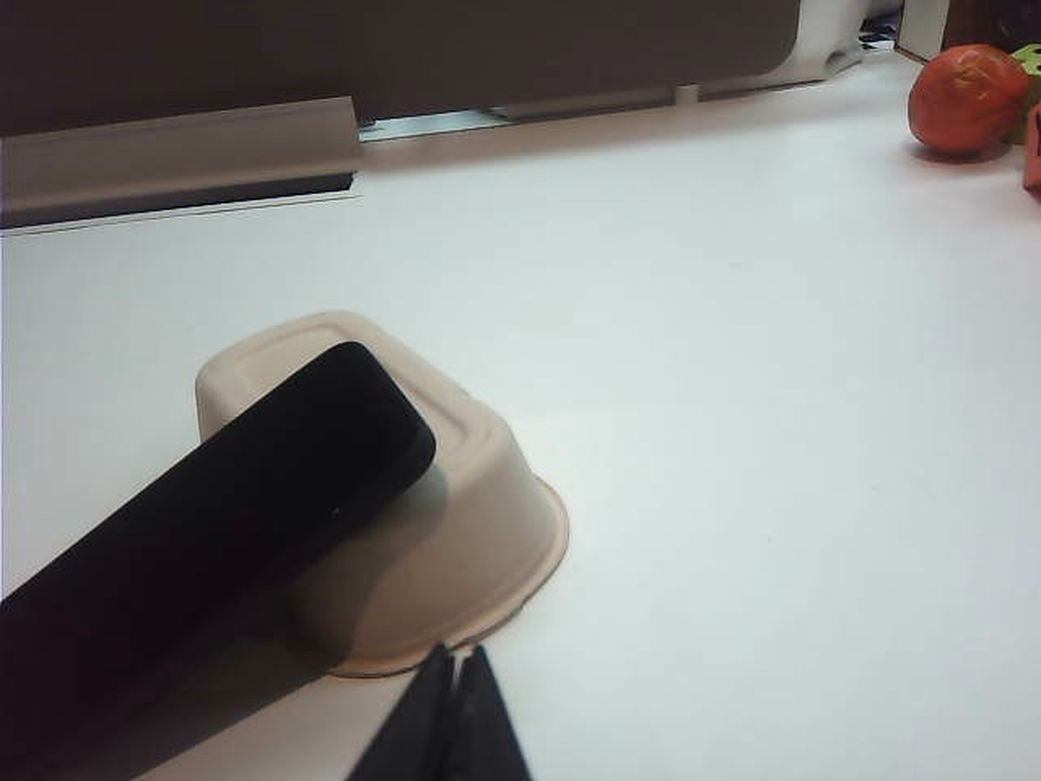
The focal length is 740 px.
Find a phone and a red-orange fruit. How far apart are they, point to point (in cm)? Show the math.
Phone: at (213, 521), depth ≈ 23.1 cm
Red-orange fruit: at (970, 100), depth ≈ 51.9 cm
Difference across the image ≈ 47.4 cm
Depth difference = 51.9 − 23.1 = 28.8 cm
Distance = √(difference across the image² + depth difference²) = √(47.4² + 28.8²) = 55.5 cm
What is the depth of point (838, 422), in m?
0.323
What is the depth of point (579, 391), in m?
0.362
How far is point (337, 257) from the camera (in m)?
0.519
